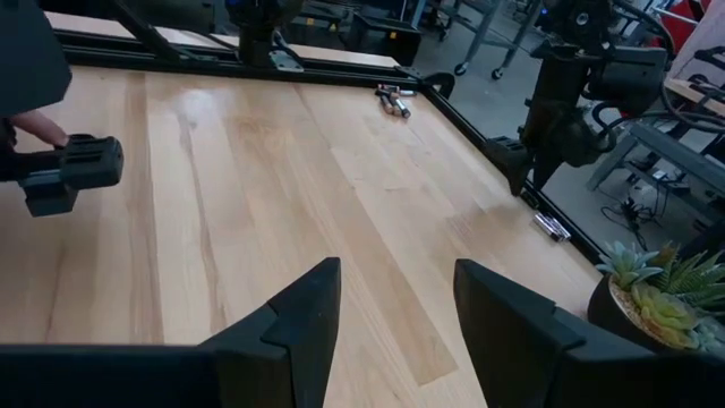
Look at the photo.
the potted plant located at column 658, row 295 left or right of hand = right
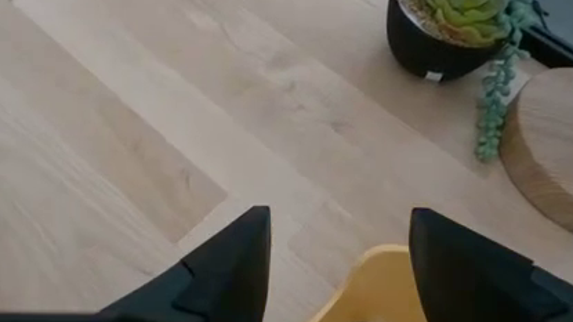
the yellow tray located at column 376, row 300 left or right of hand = right
